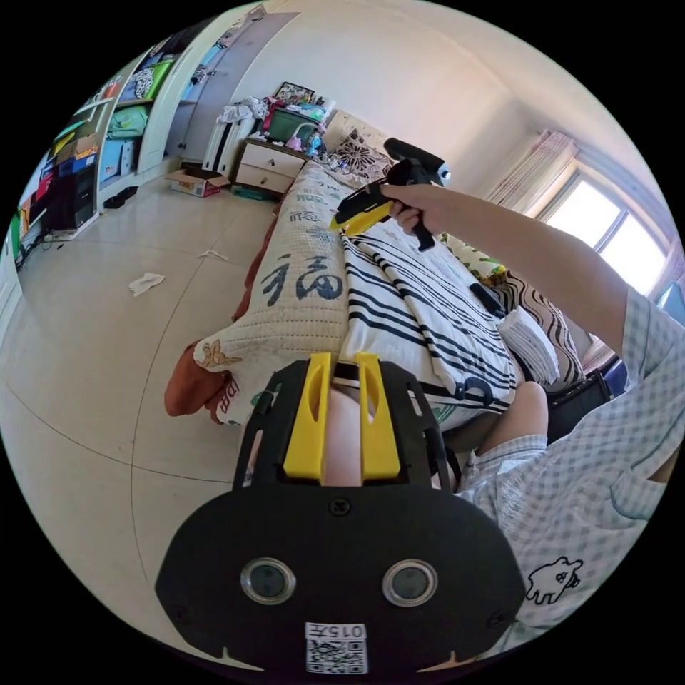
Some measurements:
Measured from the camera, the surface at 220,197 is 48.7 in away.
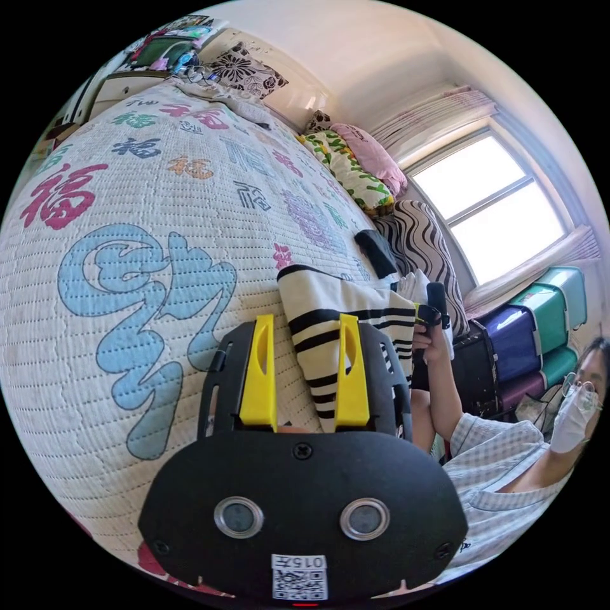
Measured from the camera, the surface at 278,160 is 17.2 in away.
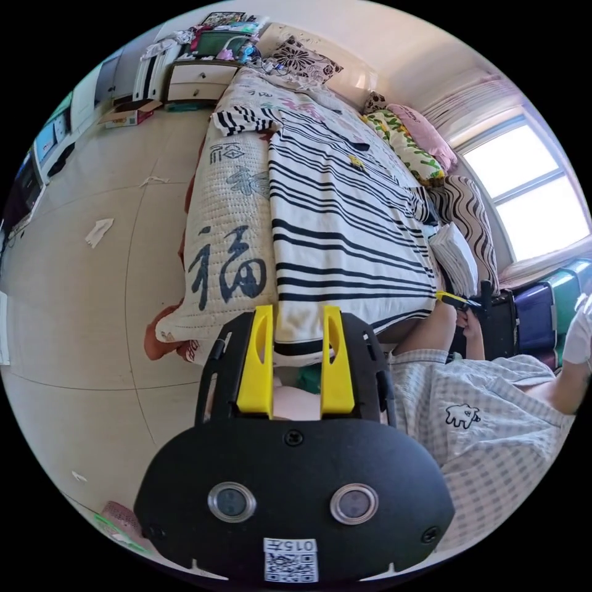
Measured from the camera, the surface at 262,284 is 8.2 in away.
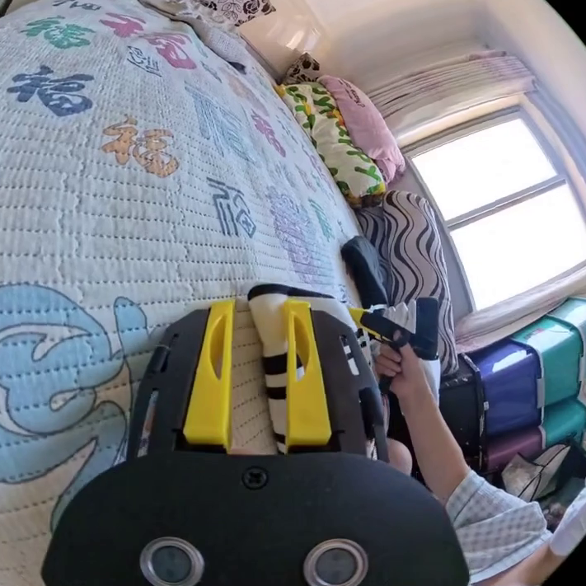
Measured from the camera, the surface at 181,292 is 6.0 in away.
